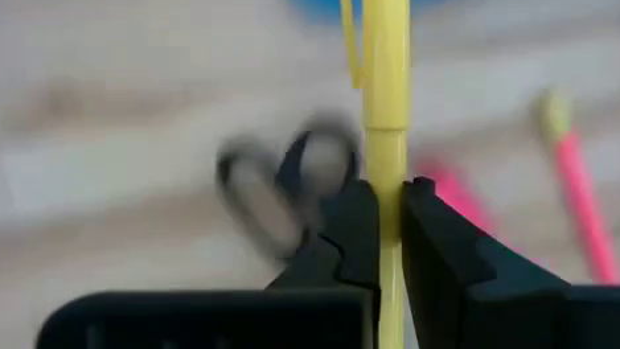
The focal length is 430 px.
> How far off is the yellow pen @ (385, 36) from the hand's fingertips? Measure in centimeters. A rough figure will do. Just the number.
4
